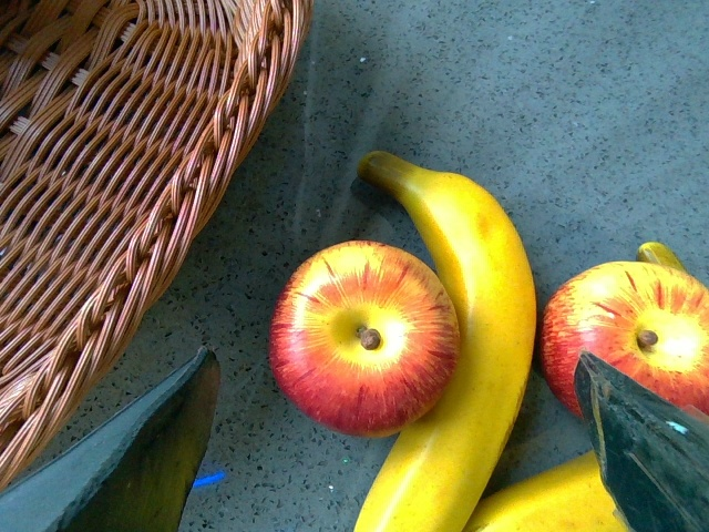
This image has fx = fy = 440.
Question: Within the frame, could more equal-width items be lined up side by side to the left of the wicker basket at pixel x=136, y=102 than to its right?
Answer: no

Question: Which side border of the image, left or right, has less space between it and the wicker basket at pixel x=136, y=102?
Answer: left

